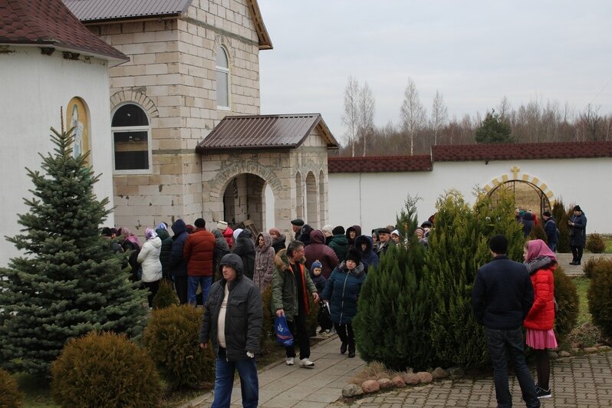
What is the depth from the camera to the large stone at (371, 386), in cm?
871.9
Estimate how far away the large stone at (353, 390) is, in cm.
864.8
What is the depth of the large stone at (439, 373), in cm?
903.9
